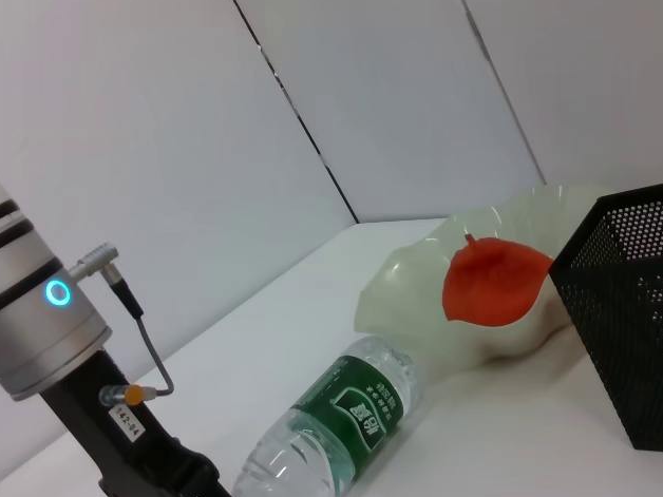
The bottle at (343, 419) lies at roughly 401 mm from the camera.
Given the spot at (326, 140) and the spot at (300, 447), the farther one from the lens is the spot at (326, 140).
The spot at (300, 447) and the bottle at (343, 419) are 32 mm apart.
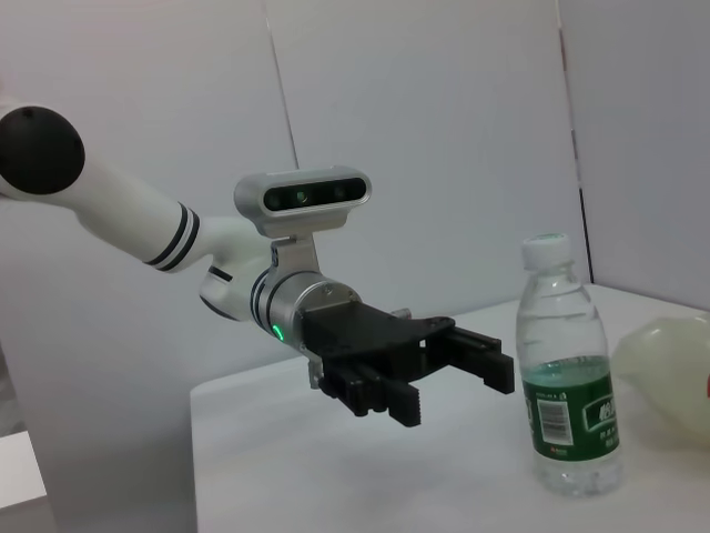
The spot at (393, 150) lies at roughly 927 mm from the camera.
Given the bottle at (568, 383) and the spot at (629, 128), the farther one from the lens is the spot at (629, 128).
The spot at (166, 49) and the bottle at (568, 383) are 643 mm apart.
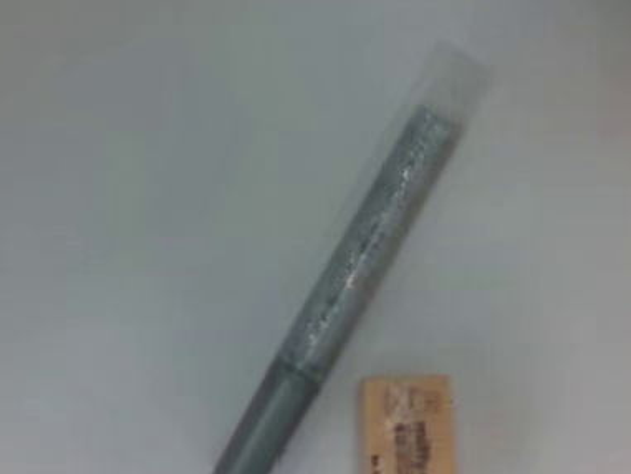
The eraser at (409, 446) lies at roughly 237 mm from the camera.
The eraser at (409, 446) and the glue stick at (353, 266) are 50 mm apart.
